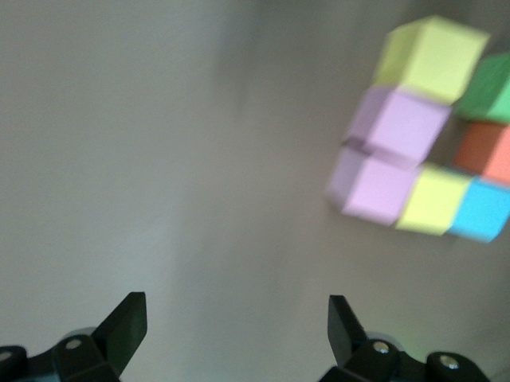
Q1. Which side of the lilac-pink block at (369,189) would I tap, left or right as seen in the image, to move it closer to the blue block at (484,208)?
A1. left

Q2. From the camera's view, if a tape measure were pulled out from the gripper to reach the blue block at (484,208), which way would it extend, right or left?
A2. right

Q3. When passing the red block at (482,154) over to the lilac-pink block at (369,189), does the object travel rightward in the photo?
A3. no

Q4. Scanning this image right to left, as in Arabic, would you reach the red block at (482,154) after or before the centre?
A4. before

